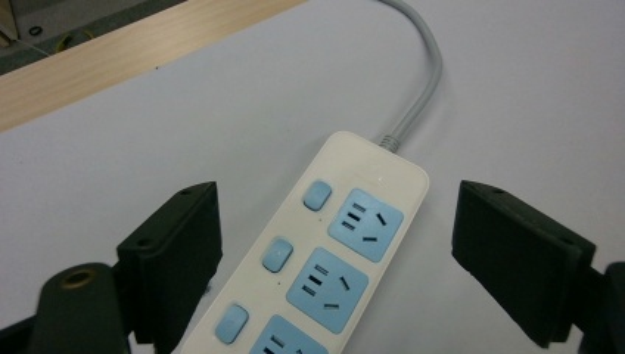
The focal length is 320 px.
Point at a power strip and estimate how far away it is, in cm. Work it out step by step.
Pixel: (288, 309)
Edges: (262, 233), (365, 304)
Apparent size = √((365 - 262)² + (304 - 233)²) = 125 px
Actual size ≈ 6.9 cm
Distance from the camera = focal length · actual size / apparent size = 320 · 6.9 / 125 = 17.7 cm
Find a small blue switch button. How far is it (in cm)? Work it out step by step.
Pixel: (320, 189)
Edges: (308, 208), (324, 183)
Apparent size = √((324 - 308)² + (208 - 183)²) = 30 px
Actual size ≈ 1.8 cm
Distance from the camera = focal length · actual size / apparent size = 320 · 1.8 / 30 = 19.2 cm
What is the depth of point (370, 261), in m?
0.176
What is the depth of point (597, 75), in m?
0.265
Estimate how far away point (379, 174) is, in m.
0.197
